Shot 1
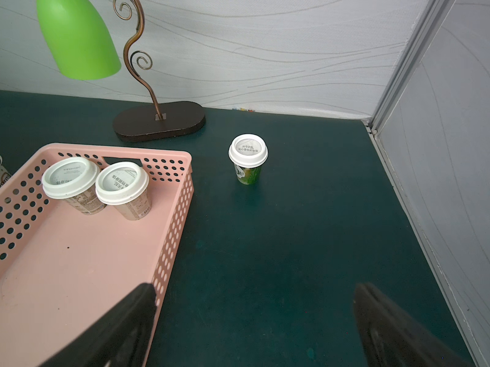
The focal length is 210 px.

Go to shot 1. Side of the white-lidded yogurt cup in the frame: left.
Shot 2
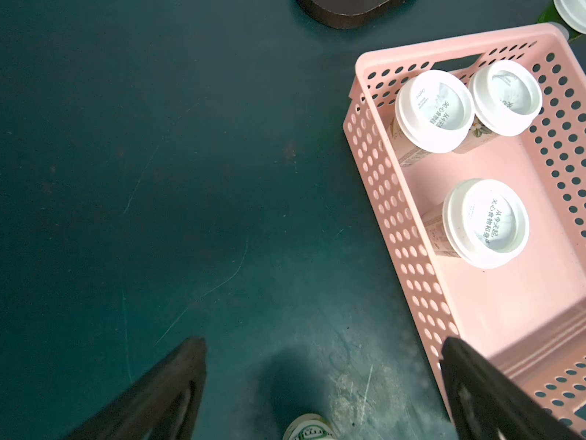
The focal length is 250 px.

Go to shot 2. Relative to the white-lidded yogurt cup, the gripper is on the left.
